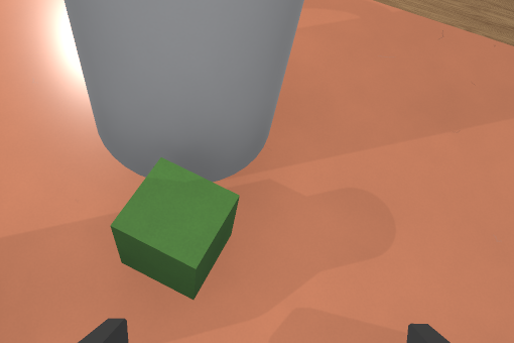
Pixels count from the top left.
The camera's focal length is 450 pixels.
1. What translation, sideways and vertical only, points the jaws at the mug at <182, 40> (millimetres)?
Move 23 mm left and 75 mm up.
2. Which way is the cube at <175, 227> from the fingertips, left or right, and how far (millimetres)?
Roughly 29 mm left.
3. Give me the range from the camera to the mug at <182, 40>. Report lengths in millimetres.
122 mm or so.
4. Between the spot at pixel <358, 247> and the spot at pixel <491, 126>, which lies closer to the gripper fingers?
The spot at pixel <358, 247> is nearest.
5. Project the fingertip-to-cube at <175, 227> vector onto the approach axis: how long is it (millimetres)?
I'd say 31 mm.
6. wrist camera vertical offset from the gripper's centerline to the cube at <175, 227>
Report lengths in millimetres.
Approximately 21 mm up.
